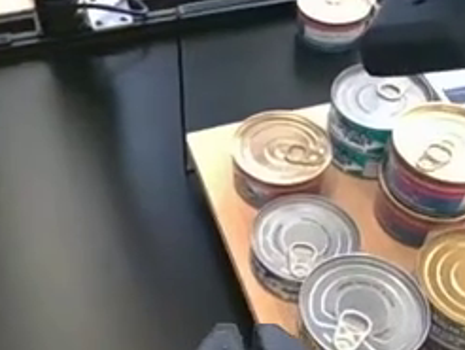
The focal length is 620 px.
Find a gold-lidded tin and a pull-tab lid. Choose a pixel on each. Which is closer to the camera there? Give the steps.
Gold-lidded tin: at (284, 150), depth ~ 52.3 cm
Pull-tab lid: at (448, 142), depth ~ 46.0 cm
Compare the depths: 46.0 < 52.3
Closer: pull-tab lid
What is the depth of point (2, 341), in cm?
51.7
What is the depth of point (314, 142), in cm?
52.8
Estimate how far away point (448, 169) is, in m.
0.446
